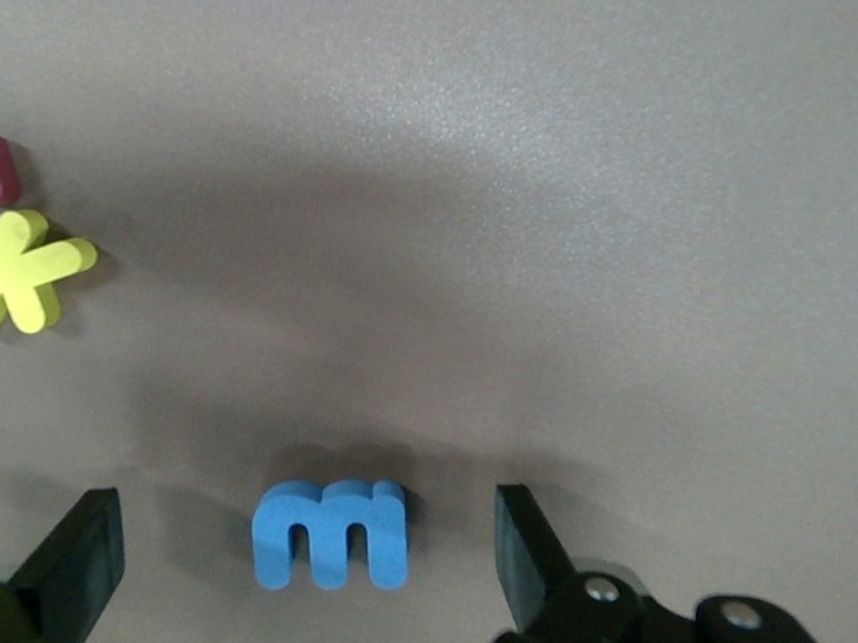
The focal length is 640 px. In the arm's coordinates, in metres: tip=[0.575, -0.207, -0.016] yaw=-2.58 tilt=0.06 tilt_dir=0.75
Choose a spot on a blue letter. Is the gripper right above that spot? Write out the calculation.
Blue letter: pixel (338, 507)
Where the gripper would land: (309, 496)
Offset right in the image ~ 0.009 m
Offset up in the image ~ 0.006 m
Image right, in the arm's axes = (cos(yaw), sin(yaw)) = (cos(-2.58), sin(-2.58)) = (-0.846, -0.533)
Image up, in the arm's axes = (-sin(yaw), cos(yaw)) = (0.533, -0.846)
Move = offset right * image right + offset up * image up = 0.009 * (-0.846, -0.533) + 0.006 * (0.533, -0.846) = (-0.004, -0.010) m
Target = tip + move = (0.575, -0.207) + (-0.004, -0.010) = (0.571, -0.217) m
Length of the move = sqrt((-0.004)**2 + (-0.010)**2) = 0.011 m
Lined up (within 0.02 m)? 0.011 < 0.02, so yes
